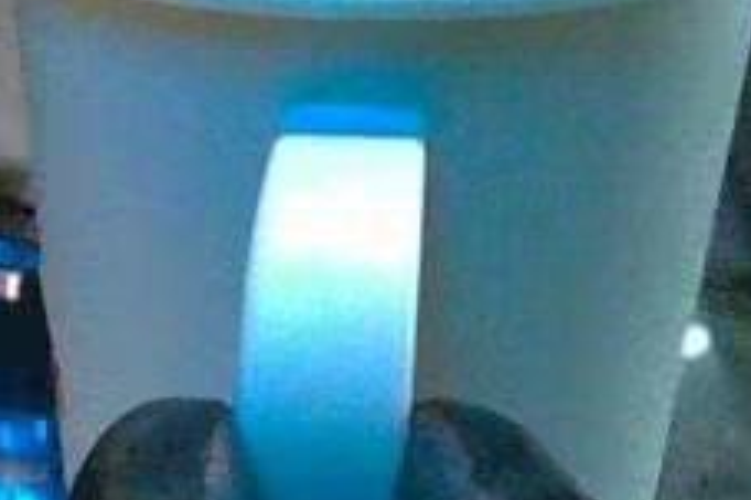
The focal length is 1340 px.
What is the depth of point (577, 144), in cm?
11.3
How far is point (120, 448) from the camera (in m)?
0.087
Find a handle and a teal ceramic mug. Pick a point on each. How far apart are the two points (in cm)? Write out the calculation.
Handle: at (342, 210), depth ≈ 9.7 cm
Teal ceramic mug: at (385, 77), depth ≈ 10.7 cm
Difference in the image plane ≈ 1.3 cm
Depth difference = 10.7 - 9.7 = 1.0 cm
Distance = sqrt(difference in the image plane^2 + depth difference^2) = sqrt(1.3^2 + 1.0^2) = 1.6 cm
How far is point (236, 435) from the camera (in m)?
0.092
